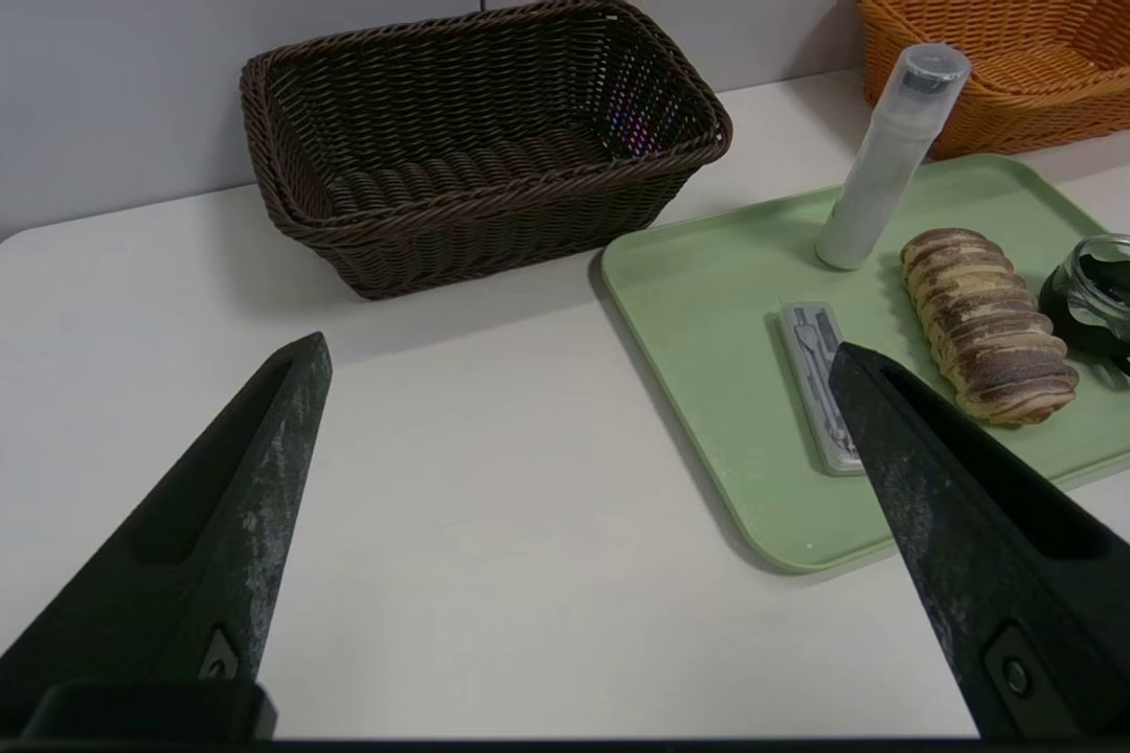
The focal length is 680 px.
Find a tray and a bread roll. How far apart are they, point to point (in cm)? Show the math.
Tray: pixel (706, 275), depth: about 48.2 cm
Bread roll: pixel (999, 351), depth: about 39.8 cm
Difference across the image: about 16.4 cm
Depth difference = 48.2 - 39.8 = 8.4 cm
Distance = sqrt(difference across the image^2 + depth difference^2) = sqrt(16.4^2 + 8.4^2) = 18.4 cm
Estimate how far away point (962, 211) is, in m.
0.525
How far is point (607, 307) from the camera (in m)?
0.469
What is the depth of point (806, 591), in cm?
35.5
